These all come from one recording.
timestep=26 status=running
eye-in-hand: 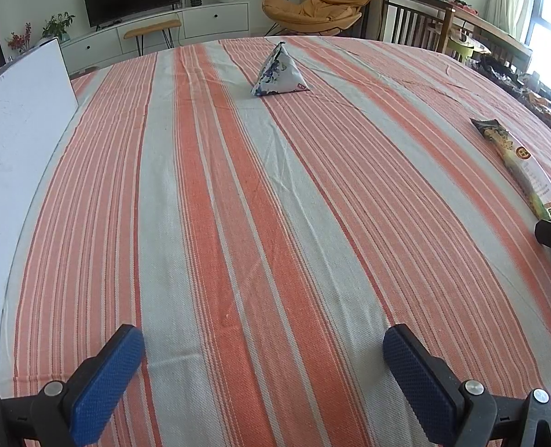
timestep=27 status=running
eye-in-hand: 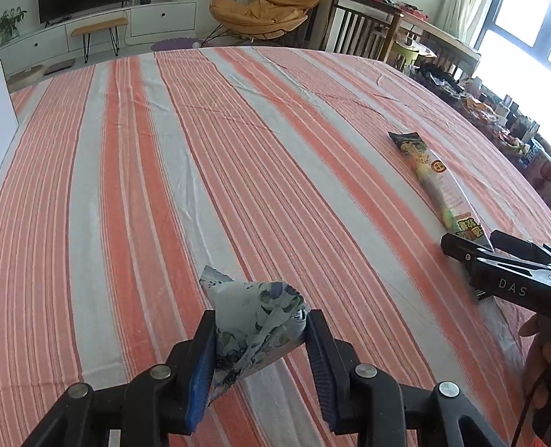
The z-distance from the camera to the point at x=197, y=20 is 2.041 m.
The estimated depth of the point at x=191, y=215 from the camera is 0.186 m.
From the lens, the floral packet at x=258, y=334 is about 0.091 m away.
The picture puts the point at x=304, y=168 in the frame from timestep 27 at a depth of 0.240 m.
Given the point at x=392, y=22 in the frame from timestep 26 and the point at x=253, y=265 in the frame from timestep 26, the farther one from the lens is the point at x=392, y=22 in the frame from timestep 26.
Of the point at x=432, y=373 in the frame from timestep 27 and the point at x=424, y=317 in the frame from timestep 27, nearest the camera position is the point at x=432, y=373 in the frame from timestep 27.
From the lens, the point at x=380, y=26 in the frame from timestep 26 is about 1.835 m away.
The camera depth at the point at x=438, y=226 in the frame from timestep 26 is 0.151 m.
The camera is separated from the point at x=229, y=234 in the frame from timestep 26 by 0.144 m.
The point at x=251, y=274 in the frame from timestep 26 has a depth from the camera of 0.129 m.
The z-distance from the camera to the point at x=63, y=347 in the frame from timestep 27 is 0.112 m.
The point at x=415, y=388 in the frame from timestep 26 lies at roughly 0.074 m from the camera.
